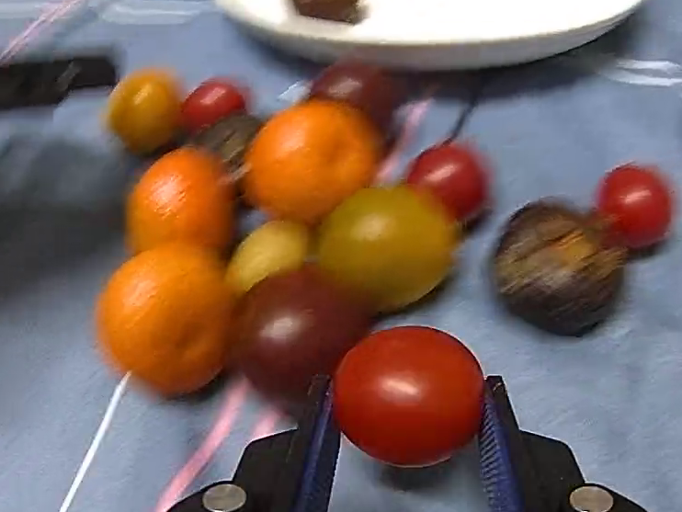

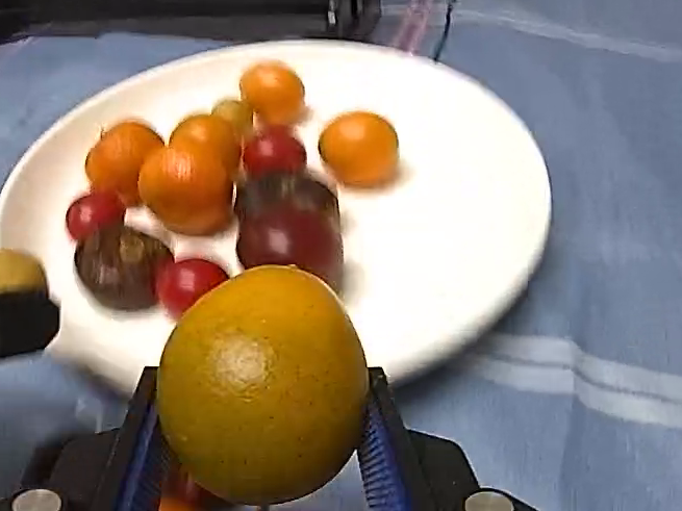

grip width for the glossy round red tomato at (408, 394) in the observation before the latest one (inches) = 1.2
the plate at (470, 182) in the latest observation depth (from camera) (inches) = 11.6
